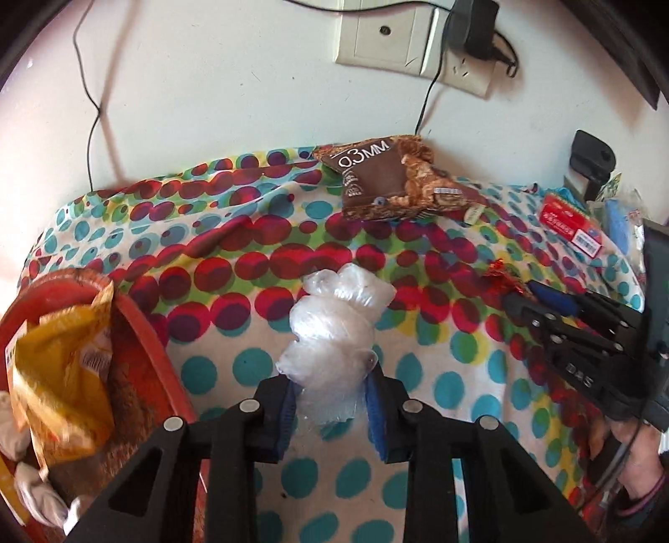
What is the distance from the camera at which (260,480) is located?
0.103m

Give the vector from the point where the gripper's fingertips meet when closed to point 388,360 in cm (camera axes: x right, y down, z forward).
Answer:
(3.3, 0.7, 0.8)

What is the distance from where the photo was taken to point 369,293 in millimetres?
116

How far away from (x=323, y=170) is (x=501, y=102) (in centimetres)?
23.7

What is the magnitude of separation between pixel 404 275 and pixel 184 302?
157mm

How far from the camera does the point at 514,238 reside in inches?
8.90

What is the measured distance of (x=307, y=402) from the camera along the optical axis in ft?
0.329

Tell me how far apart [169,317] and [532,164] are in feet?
1.568

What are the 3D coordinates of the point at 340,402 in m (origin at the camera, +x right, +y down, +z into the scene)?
(0.004, 0.050, 0.102)

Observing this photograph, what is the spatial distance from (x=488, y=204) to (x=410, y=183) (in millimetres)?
154

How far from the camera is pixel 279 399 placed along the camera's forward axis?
0.267ft

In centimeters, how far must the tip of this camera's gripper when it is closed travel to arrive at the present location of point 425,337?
6.7

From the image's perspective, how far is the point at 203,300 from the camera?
158 mm

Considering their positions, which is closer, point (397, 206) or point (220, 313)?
point (220, 313)

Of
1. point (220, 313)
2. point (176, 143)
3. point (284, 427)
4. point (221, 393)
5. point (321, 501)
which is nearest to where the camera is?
point (284, 427)

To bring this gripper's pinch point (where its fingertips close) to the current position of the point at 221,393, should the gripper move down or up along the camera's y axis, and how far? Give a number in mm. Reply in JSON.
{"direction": "down", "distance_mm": 26}

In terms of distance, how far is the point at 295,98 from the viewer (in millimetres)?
197

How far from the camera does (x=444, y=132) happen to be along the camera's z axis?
9.34 inches

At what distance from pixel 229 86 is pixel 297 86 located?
0.065 meters

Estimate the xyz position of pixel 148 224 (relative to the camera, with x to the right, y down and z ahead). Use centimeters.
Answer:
(-17.5, -6.0, 19.5)

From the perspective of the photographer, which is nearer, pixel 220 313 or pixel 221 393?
pixel 221 393

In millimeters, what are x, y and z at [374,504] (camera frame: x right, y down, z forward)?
(24, 118, 99)

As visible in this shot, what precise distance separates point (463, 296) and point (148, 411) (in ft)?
0.759

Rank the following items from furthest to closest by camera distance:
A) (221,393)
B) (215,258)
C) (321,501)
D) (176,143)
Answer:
(176,143) → (215,258) → (221,393) → (321,501)

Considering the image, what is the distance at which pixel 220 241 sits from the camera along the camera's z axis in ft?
0.600

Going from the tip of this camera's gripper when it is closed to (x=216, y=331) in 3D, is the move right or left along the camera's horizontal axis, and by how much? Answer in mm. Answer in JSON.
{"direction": "left", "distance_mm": 71}

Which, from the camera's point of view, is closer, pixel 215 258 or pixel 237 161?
pixel 215 258
